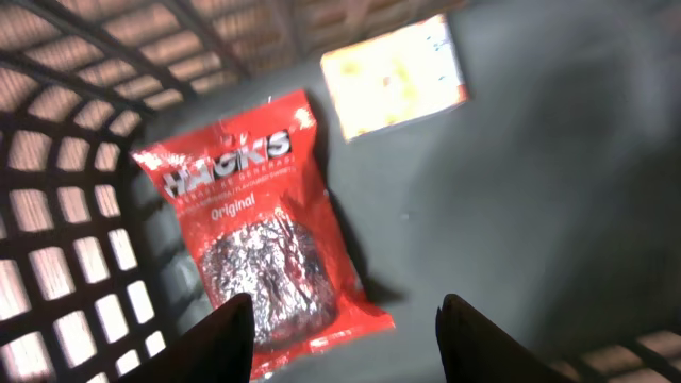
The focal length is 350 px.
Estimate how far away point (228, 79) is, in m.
0.209
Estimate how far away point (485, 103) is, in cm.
21.8
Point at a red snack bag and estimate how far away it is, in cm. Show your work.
Position in the image: (232, 171)
Endpoints: (218, 122), (306, 352)
Span in the image = √((306 − 218)² + (352 − 122)²) = 246 px
Physical span ≈ 14.4 cm
Distance from the camera = focal length × physical span ÷ span in the image = 350 × 14.4 ÷ 246 = 20.5 cm
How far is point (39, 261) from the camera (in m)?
0.166
